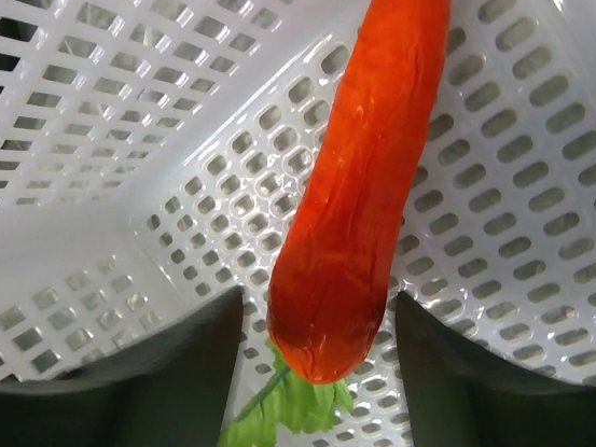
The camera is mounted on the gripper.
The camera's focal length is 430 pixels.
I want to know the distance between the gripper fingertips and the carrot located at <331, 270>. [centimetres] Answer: 2.5
